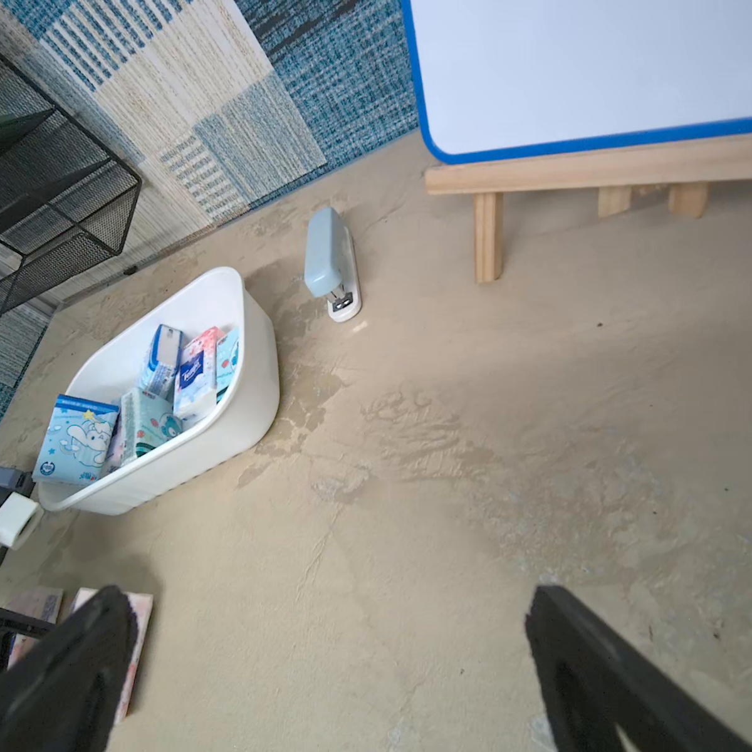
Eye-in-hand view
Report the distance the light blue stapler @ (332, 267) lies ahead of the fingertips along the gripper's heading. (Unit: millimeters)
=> around 269 mm
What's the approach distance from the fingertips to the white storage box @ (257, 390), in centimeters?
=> around 22.8 cm
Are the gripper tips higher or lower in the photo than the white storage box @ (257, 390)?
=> lower
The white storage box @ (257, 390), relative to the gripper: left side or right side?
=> left
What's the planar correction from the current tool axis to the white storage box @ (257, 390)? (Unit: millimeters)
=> 59 mm left, then 72 mm down
